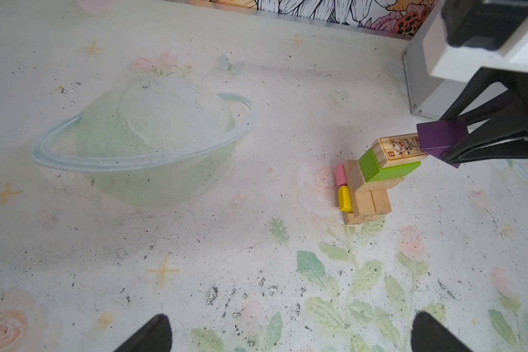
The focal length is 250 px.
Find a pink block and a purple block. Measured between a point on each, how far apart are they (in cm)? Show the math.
Pink block: pixel (341, 174), depth ~ 35.1 cm
Purple block: pixel (440, 140), depth ~ 23.4 cm
Offset across the image ~ 7.5 cm
Depth offset = 35.1 - 23.4 = 11.7 cm
Total distance = sqrt(offset across the image**2 + depth offset**2) = sqrt(7.5**2 + 11.7**2) = 13.9 cm
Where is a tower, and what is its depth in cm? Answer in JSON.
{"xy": [370, 201], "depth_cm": 32.7}
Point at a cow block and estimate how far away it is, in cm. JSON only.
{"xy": [400, 149], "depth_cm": 27.3}
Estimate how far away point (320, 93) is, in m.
0.439
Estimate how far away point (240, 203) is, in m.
0.330
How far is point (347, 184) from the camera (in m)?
0.350
